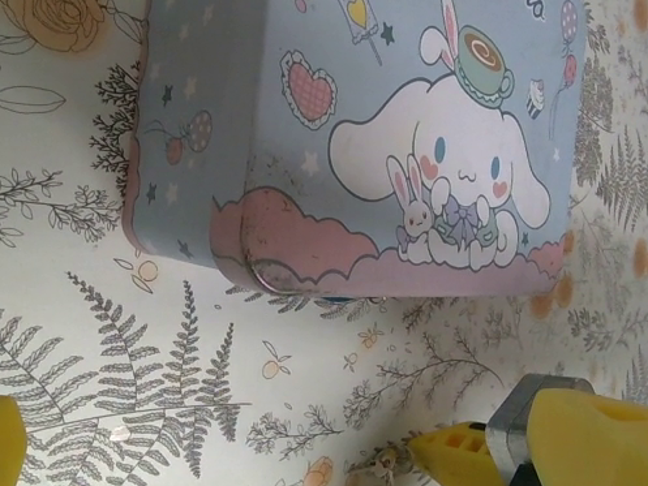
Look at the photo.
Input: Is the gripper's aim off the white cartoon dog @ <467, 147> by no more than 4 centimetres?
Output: No
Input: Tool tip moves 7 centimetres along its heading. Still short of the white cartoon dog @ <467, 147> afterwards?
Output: Yes
